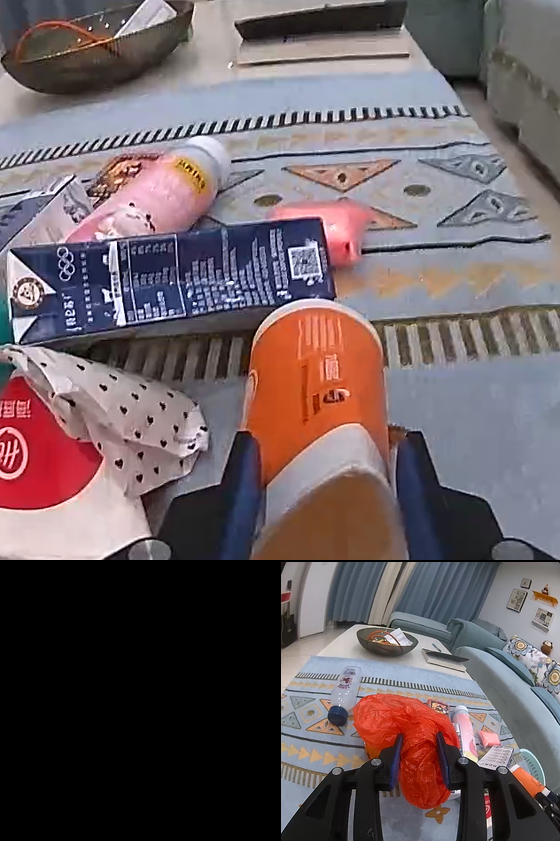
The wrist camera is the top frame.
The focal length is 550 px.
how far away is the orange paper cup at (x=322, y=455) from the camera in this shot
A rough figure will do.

About 12 centimetres

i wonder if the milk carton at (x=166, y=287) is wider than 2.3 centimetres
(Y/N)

Y

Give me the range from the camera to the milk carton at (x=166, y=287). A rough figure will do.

About 20 centimetres

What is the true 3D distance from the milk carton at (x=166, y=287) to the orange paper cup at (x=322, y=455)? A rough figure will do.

About 12 centimetres

